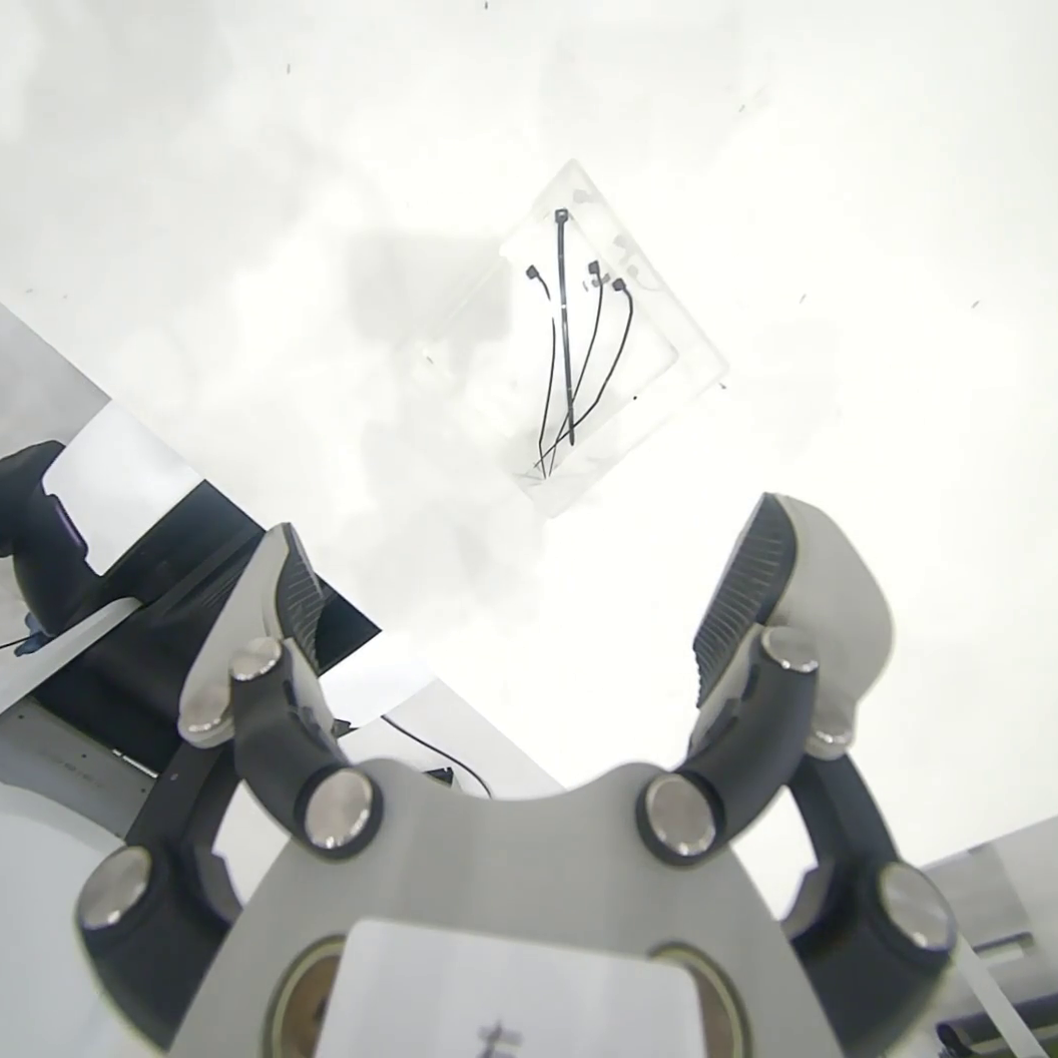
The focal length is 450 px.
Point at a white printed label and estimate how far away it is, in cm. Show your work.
Position in the image: (415, 990)
Opposite edges: (334, 988), (694, 988)
Size in the image = 694 - 334 = 360 px
True size ≈ 3.4 cm
Depth = focal length · true size / size in the image = 450 · 3.4 / 360 = 4.2 cm
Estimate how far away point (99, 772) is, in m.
0.519
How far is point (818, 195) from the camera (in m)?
0.182
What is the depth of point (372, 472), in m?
0.227
